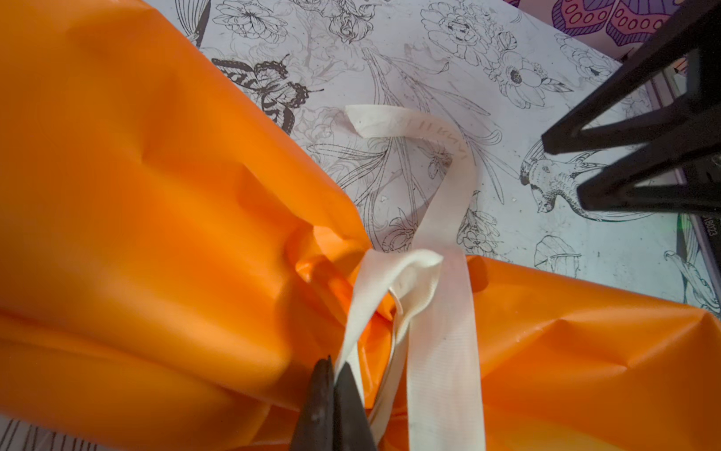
<question>Let me know the depth of point x=422, y=217.
(a) 51.3 centimetres (b) 33.6 centimetres (c) 22.0 centimetres</question>
<answer>c</answer>
<question>Estimate how far from the lens point x=254, y=426 is.
(a) 9.7 centimetres (b) 17.5 centimetres (c) 31.5 centimetres</question>
<answer>a</answer>
<question>Point x=216, y=367 or point x=319, y=125, which one's closer?
(a) point x=216, y=367 (b) point x=319, y=125</question>
<answer>a</answer>
<question>Depth reading at point x=504, y=50?
(a) 37.1 centimetres (b) 59.1 centimetres (c) 23.3 centimetres (d) 94.2 centimetres</question>
<answer>a</answer>
